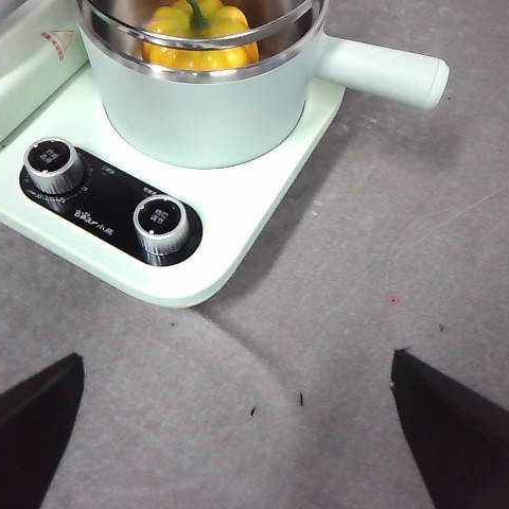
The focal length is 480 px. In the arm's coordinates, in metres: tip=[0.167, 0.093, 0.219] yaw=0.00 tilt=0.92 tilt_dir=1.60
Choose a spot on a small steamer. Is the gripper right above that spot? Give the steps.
Small steamer: at (197, 111)
Spot straight below the gripper: (243, 471)
Gap right in the image: about -0.028 m
Gap up in the image: about 0.183 m
Image right, in the arm's axes = (cos(yaw), sin(yaw)) = (cos(0.00), sin(0.00)) = (1.000, 0.000)
Image up, in the arm's axes = (-sin(yaw), cos(yaw)) = (0.000, 1.000)
Move = gap right * image right + gap up * image up = -0.028 * (1.000, 0.000) + 0.183 * (0.000, 1.000) = (-0.028, 0.183) m
New position = tip + move = (0.167, 0.093) + (-0.028, 0.183) = (0.139, 0.276) m
Length of the move = sqrt((-0.028)^2 + 0.183^2) = 0.185 m
Lined up (within 0.02 m)? 0.185 >= 0.02, so no
